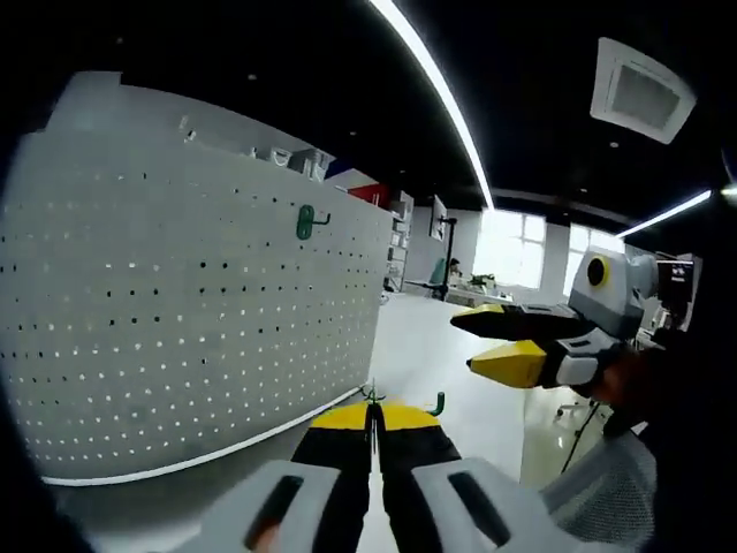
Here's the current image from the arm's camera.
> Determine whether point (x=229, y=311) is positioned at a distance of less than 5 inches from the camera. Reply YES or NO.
NO
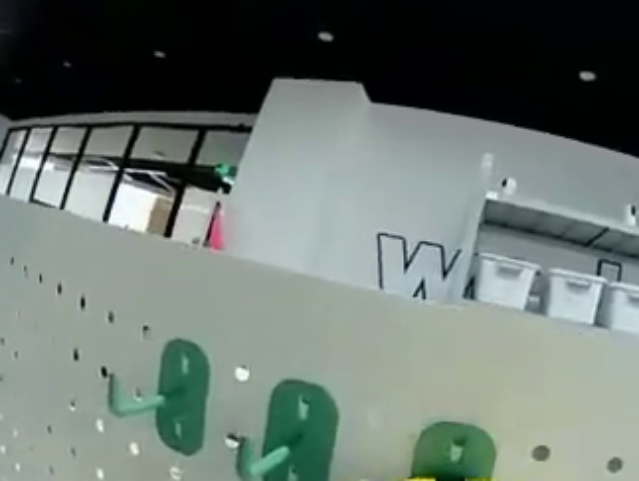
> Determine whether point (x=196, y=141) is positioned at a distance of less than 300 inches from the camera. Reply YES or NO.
YES
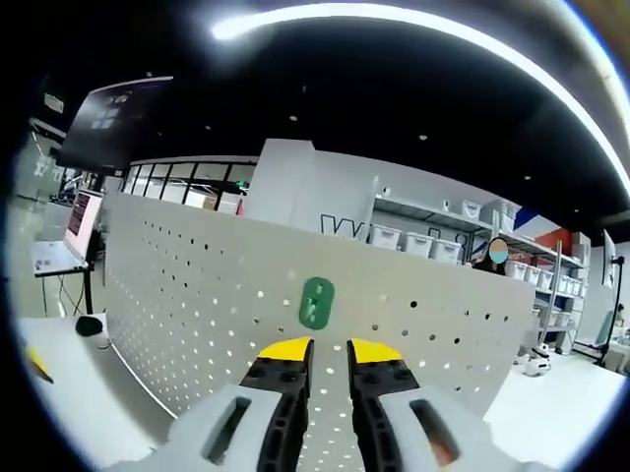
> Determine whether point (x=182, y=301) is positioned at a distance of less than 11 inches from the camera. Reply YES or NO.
YES
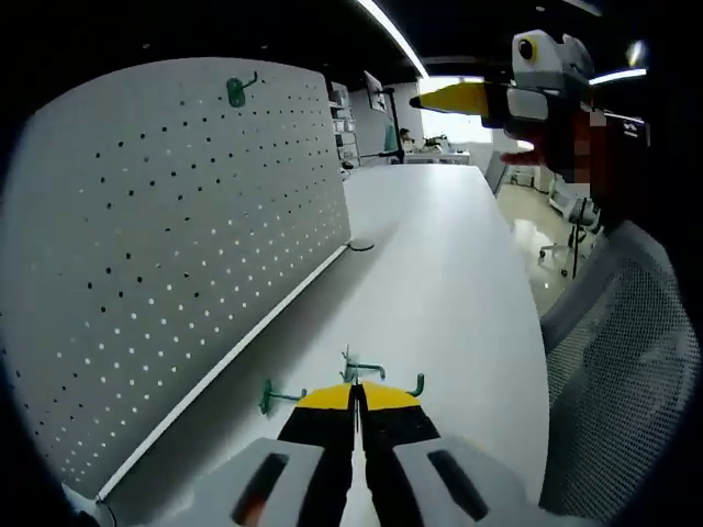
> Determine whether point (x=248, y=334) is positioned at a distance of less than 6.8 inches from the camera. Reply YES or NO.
NO
